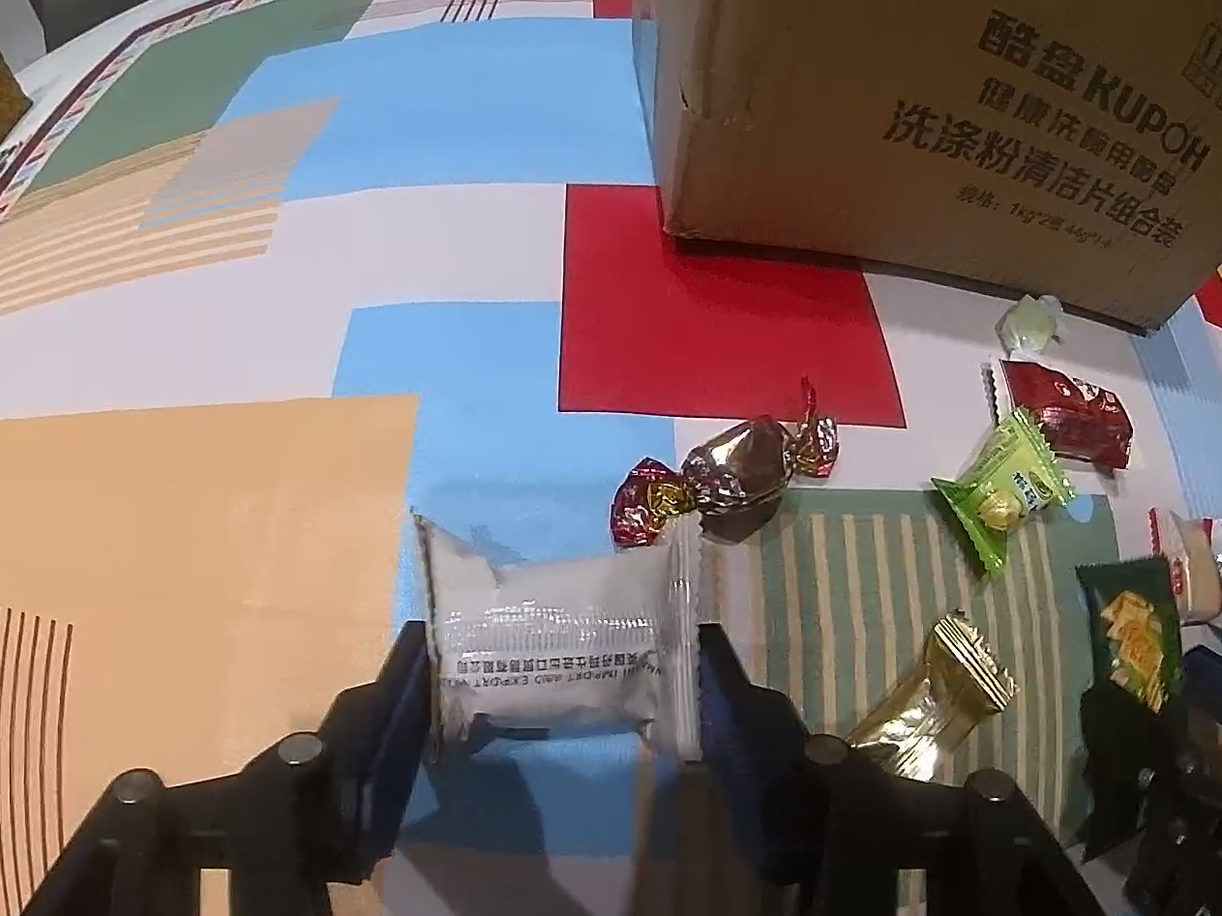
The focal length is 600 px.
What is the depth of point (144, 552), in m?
0.135
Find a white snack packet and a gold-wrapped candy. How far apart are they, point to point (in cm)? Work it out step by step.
White snack packet: at (577, 642), depth ≈ 10.2 cm
Gold-wrapped candy: at (958, 686), depth ≈ 11.2 cm
Gap across the image ≈ 9.3 cm
Depth gap = 11.2 - 10.2 = 1.0 cm
Total distance = sqrt(gap across the image^2 + depth gap^2) = sqrt(9.3^2 + 1.0^2) = 9.4 cm
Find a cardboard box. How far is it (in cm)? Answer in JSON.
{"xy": [932, 48], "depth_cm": 8.7}
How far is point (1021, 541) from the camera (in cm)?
13.1
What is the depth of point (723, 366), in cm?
15.1
